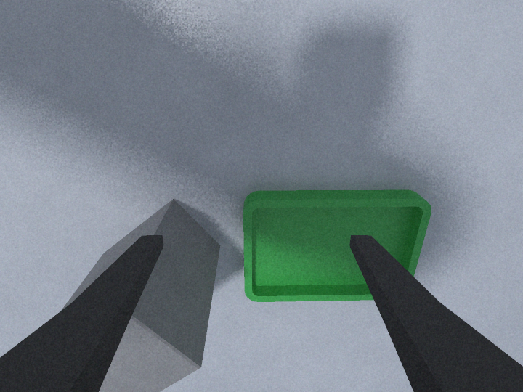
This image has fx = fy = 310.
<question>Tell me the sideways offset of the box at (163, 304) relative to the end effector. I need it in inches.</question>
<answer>Just about 1.6 inches to the left.</answer>
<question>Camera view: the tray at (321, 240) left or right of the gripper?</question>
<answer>Right, as far as I can tell.</answer>
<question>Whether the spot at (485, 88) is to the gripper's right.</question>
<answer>yes</answer>
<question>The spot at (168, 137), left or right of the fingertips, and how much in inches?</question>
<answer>2.1 inches to the left, more or less.</answer>
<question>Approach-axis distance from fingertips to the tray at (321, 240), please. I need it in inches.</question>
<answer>Still 3.3 inches.</answer>
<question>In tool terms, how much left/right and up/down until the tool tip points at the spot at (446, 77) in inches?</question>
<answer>4.2 inches to the right and 1.9 inches up to line up with the spot at (446, 77).</answer>
